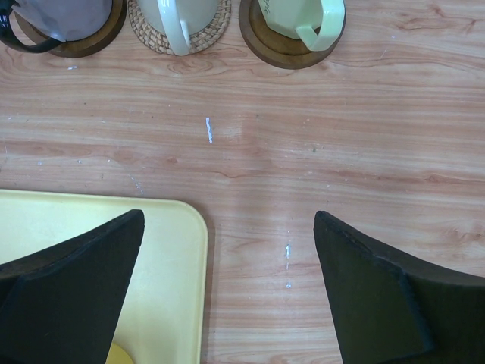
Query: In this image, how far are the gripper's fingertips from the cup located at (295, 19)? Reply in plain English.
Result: 0.196 m.
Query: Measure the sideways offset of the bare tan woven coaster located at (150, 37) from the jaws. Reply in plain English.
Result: That's 0.086 m left.
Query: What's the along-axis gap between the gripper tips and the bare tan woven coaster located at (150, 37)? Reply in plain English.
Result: 0.224 m forward.
